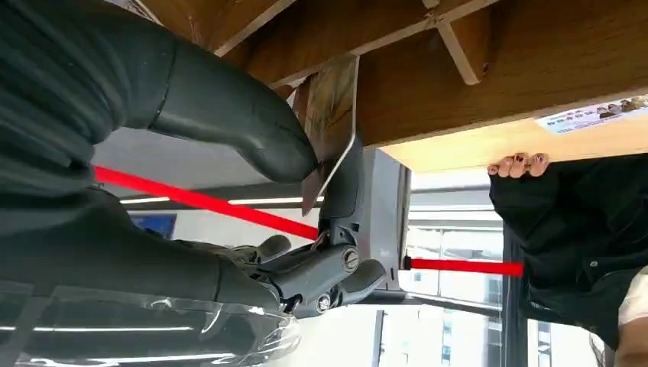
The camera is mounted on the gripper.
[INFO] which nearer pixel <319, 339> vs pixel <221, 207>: Pixel <221, 207>
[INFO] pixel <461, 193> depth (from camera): 335 centimeters
